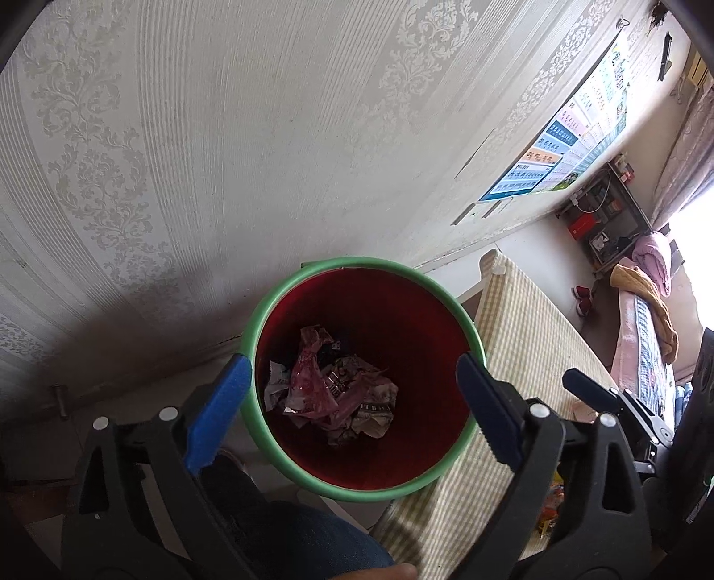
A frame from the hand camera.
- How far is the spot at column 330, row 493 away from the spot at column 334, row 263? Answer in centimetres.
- 21.2 centimetres
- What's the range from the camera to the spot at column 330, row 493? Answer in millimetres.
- 165 millimetres
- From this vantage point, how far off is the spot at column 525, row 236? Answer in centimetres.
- 141.7 centimetres
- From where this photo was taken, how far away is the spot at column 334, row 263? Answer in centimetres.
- 27.5 centimetres
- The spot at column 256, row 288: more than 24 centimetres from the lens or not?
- yes
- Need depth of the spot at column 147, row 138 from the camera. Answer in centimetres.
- 12.8 centimetres
